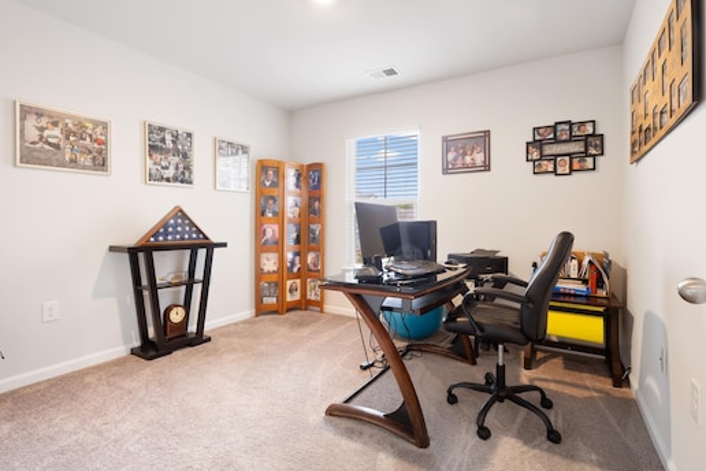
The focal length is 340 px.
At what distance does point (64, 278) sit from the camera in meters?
2.79

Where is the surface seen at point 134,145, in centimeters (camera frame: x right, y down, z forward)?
(-196, -82, 317)

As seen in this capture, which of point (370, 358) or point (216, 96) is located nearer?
point (370, 358)

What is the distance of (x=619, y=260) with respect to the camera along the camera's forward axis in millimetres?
2793

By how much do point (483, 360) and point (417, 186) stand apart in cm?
193

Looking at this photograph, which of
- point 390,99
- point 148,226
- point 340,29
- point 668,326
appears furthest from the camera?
point 390,99

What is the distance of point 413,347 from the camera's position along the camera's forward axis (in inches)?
119

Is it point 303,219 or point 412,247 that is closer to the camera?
point 412,247

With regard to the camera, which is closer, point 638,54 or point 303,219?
point 638,54

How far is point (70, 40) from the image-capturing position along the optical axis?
2728mm

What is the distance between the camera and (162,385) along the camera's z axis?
2.54 m

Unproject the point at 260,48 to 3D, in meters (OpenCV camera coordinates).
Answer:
(-0.82, -1.69, 3.04)

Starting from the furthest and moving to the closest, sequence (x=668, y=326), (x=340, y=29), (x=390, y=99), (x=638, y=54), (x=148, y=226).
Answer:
(x=390, y=99)
(x=148, y=226)
(x=340, y=29)
(x=638, y=54)
(x=668, y=326)

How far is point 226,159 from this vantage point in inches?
155

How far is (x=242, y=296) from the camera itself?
13.7 ft

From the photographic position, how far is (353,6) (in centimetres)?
238

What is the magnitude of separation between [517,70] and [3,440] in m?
4.55

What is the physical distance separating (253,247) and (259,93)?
6.14 ft

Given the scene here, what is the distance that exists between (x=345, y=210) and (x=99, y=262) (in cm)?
252

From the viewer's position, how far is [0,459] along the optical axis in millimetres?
1811

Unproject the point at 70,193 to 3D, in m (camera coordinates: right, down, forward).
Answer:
(-2.20, -0.34, 2.80)

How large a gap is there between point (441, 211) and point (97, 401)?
3215 millimetres

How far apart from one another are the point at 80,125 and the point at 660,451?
4303 millimetres
